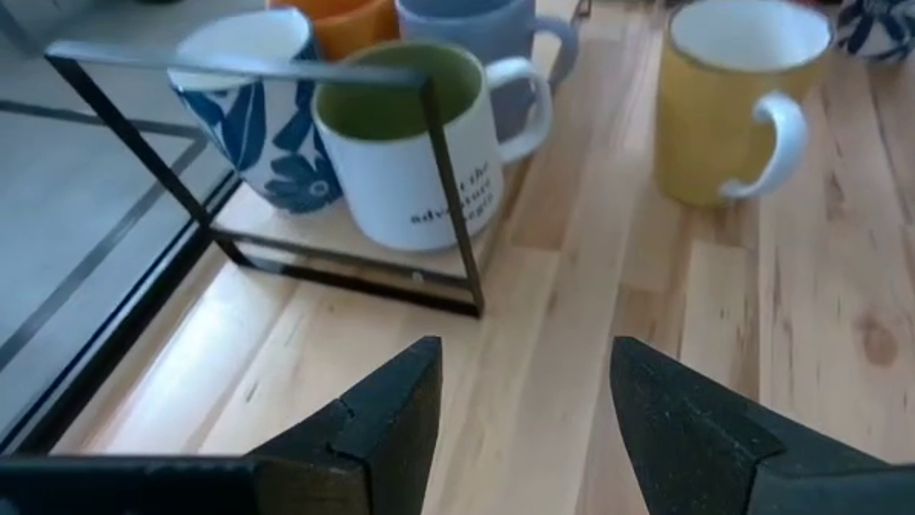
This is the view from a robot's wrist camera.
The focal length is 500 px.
Q1. Must the jaws be moved left so they line up with the blue-grey mug seen at (487, 22)? Format: JSON
A1. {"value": true}

Q2. Must the jaws be moved left so they line up with the blue-patterned white mug seen at (251, 109)? Format: JSON
A2. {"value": true}

Q3. Must the jaws be moved left so they line up with the orange mug seen at (364, 22)? Format: JSON
A3. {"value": true}

Q4. vertical offset of the blue-grey mug seen at (487, 22) from the tool axis in the gripper's frame, in centimetres? Format: JSON Use signs: + is down.
A4. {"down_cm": -9.5}

Q5. how much further does the gripper need to advance to be level with the blue-grey mug seen at (487, 22)
I need it in centimetres. Format: JSON
A5. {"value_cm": 22.7}

Q6. I need the approach-axis distance from the fingertips to the orange mug seen at (364, 22). I need it in centimetres. Format: JSON
A6. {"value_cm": 25.0}

